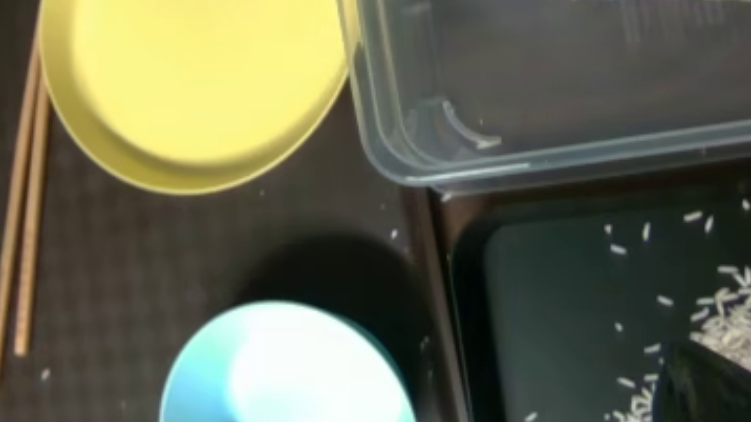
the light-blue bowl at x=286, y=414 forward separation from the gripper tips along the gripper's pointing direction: 181 mm
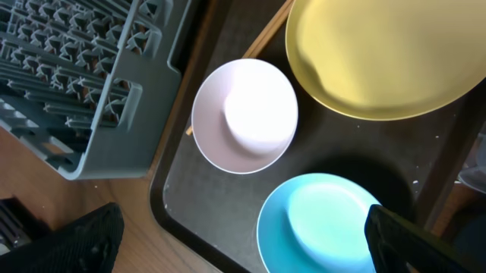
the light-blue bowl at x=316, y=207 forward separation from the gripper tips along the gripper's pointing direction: 133 mm
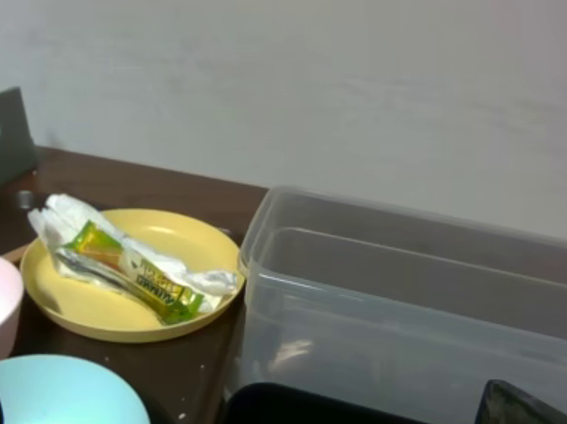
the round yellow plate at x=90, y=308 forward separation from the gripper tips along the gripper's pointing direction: 253 mm
